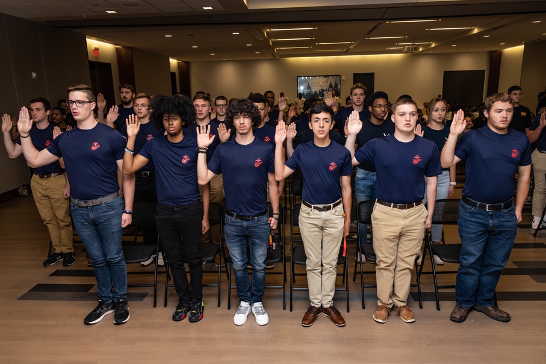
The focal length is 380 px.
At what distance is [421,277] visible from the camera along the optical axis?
405 cm

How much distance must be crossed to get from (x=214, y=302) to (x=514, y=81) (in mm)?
17264

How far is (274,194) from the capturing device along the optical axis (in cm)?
322

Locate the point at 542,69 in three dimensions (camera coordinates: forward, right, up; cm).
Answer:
(1352, 967, 404)

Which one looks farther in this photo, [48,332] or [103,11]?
[103,11]

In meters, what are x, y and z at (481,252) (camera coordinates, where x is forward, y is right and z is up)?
(3.11, 1.72, -0.58)

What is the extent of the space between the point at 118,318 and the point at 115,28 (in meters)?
7.87

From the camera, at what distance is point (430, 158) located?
2950mm

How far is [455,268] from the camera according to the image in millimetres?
4233

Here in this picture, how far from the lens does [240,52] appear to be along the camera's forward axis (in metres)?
15.0

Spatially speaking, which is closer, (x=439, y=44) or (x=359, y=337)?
(x=359, y=337)

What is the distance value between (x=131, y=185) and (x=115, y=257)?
2.09 feet

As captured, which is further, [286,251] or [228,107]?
[286,251]

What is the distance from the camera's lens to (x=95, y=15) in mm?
8155

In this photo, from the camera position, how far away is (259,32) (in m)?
10.3

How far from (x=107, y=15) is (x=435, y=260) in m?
8.06

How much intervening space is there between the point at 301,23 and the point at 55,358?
8.26 meters

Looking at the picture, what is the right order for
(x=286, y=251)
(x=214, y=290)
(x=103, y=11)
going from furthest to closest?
1. (x=103, y=11)
2. (x=286, y=251)
3. (x=214, y=290)

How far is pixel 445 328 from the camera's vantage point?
10.2 ft

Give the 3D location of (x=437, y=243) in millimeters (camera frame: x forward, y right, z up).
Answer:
(4587, 1997, -743)

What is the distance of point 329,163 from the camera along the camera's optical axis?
2945 millimetres

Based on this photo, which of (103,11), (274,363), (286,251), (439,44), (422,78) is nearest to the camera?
(274,363)

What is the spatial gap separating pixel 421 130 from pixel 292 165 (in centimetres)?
153
